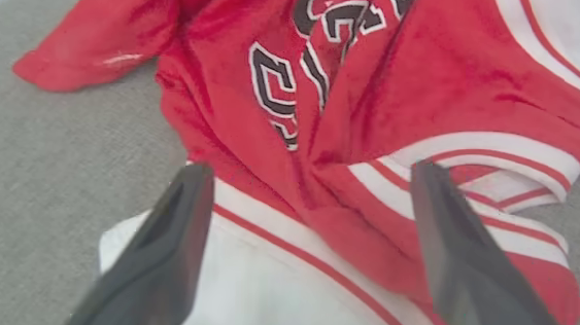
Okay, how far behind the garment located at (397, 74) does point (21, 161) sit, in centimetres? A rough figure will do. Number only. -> 4
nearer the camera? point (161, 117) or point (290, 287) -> point (290, 287)
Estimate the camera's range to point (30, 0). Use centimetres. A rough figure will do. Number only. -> 36
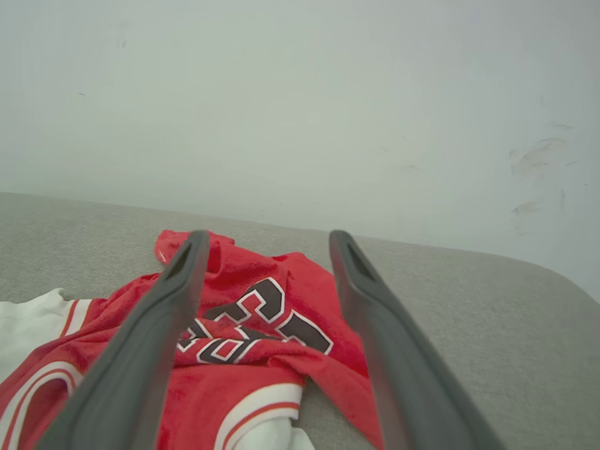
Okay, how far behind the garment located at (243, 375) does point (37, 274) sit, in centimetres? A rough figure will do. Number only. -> 10
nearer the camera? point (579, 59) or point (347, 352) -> point (347, 352)
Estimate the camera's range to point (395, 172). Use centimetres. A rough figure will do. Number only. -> 57
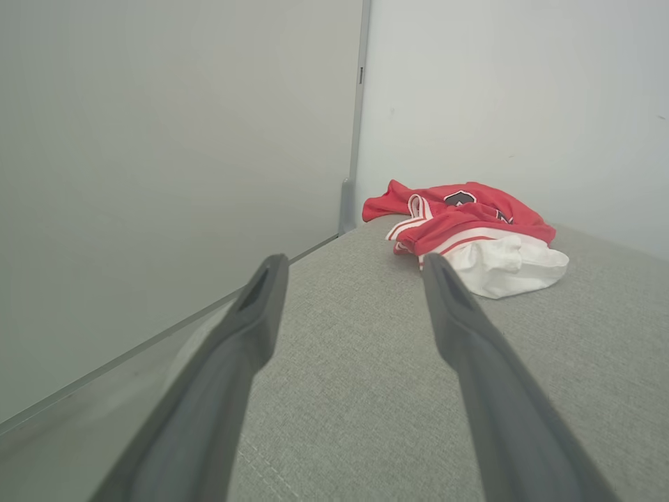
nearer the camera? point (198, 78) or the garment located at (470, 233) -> garment located at (470, 233)
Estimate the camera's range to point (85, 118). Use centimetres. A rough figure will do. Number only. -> 45
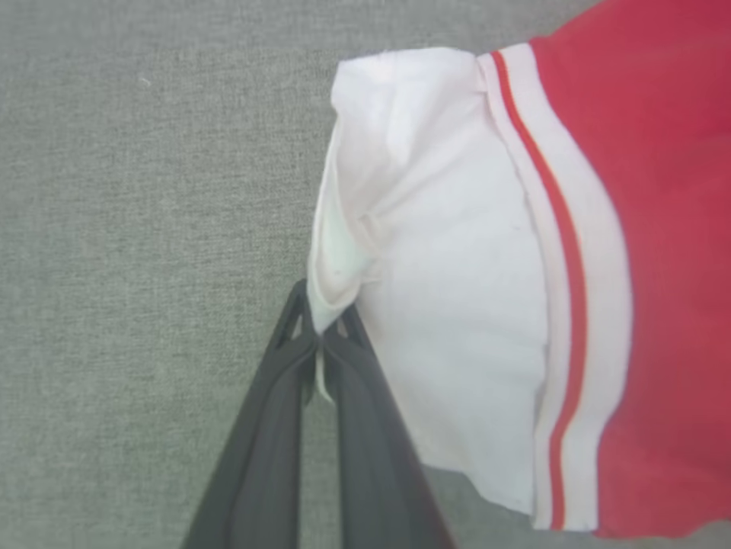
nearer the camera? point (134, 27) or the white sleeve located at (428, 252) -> white sleeve located at (428, 252)
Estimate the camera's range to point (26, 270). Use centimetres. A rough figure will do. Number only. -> 12
